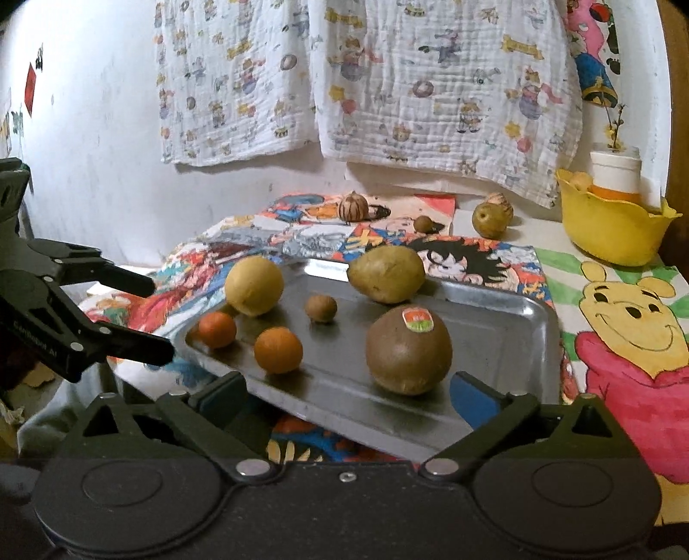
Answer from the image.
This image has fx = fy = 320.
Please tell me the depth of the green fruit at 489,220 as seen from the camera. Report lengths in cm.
~41.1cm

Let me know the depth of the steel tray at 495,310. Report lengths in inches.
~11.0in

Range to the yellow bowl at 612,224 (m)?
~0.298m

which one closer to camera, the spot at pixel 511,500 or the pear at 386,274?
The spot at pixel 511,500

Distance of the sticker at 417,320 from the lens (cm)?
~19.3cm

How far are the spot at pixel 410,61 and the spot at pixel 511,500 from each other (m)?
~0.587m

